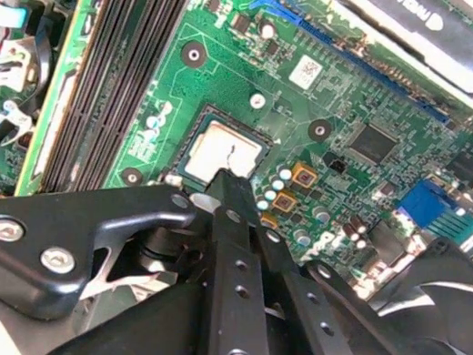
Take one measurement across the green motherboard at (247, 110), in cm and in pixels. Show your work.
True size ≈ 15.6 cm
Opposite edges: (158, 69), (412, 187)
Size in pixels = √((412 − 158)² + (187 − 69)²) = 280 px
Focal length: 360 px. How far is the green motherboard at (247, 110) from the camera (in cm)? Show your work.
Distance = focal length × true size / size in pixels = 360 × 15.6 / 280 = 20.1 cm
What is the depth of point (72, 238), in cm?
7.9
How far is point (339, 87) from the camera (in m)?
0.180
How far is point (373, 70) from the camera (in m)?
0.174
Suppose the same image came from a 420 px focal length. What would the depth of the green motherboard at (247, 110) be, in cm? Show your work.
Distance = focal length × true size / size in pixels = 420 × 15.6 / 280 = 23.4 cm
